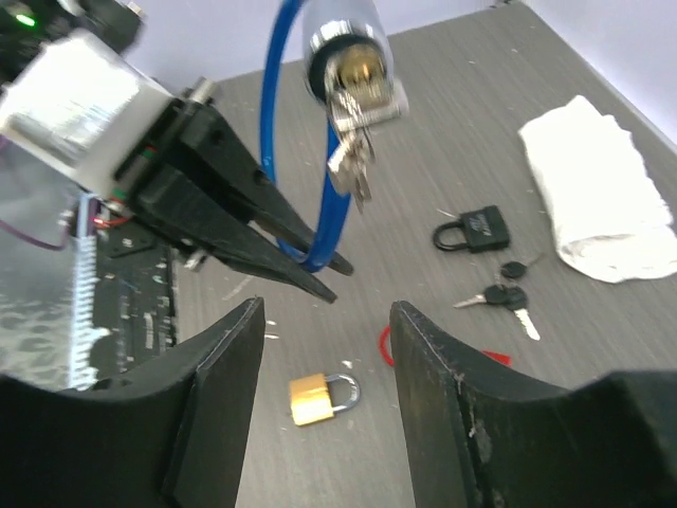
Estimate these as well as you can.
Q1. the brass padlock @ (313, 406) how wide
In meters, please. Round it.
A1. 0.05m

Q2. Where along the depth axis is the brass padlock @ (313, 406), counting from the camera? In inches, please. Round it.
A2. 17in

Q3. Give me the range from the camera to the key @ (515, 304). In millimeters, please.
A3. 473mm

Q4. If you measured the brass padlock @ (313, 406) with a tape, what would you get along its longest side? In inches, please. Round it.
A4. 3in

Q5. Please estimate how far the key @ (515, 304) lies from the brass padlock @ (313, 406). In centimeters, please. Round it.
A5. 25cm

